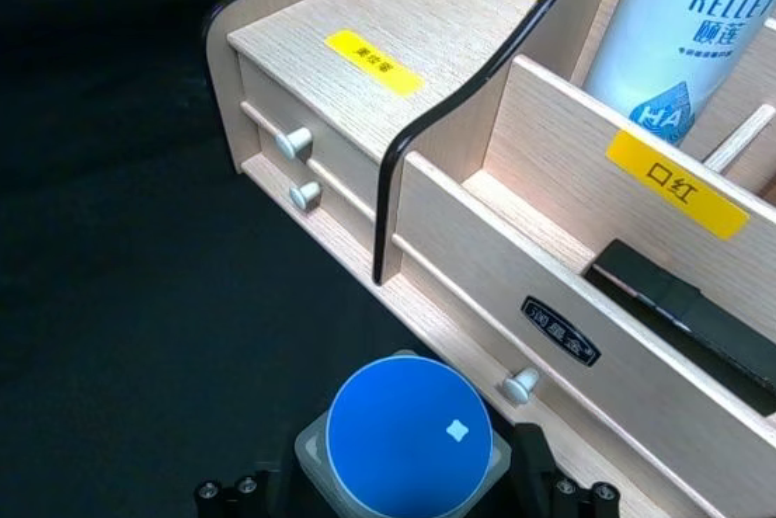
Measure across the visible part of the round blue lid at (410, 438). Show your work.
Physical size ~ 5.2 cm
Edge pixels: (327, 438), (491, 438)
Size in the image = 491 - 327 = 164 px
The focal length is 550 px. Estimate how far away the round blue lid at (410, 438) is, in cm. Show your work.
Distance = focal length * physical size / size in the image = 550 * 5.2 / 164 = 17.4 cm
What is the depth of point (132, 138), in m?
0.32
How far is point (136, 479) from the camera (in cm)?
21.7
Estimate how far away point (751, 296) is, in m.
0.19
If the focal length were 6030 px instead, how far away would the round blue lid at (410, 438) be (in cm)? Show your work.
Distance = focal length * physical size / size in the image = 6030 * 5.2 / 164 = 191.2 cm
